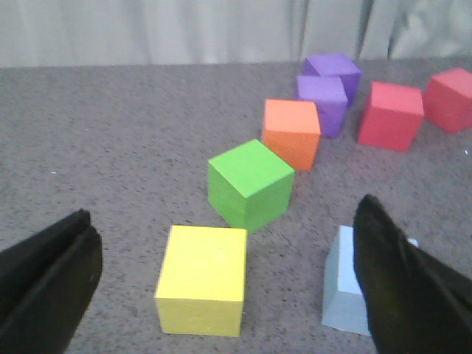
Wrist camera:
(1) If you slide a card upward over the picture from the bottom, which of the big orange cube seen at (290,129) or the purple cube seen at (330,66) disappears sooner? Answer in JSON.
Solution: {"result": "the big orange cube"}
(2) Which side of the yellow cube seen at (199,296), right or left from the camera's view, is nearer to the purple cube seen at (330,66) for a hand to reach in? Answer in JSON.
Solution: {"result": "right"}
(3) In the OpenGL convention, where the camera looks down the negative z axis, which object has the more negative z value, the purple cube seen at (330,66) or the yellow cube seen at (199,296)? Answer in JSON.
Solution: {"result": "the purple cube"}
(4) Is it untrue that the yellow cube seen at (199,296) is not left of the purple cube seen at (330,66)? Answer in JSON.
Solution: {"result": "yes"}
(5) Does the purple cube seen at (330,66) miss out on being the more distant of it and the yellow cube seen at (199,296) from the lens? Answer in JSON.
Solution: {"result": "no"}
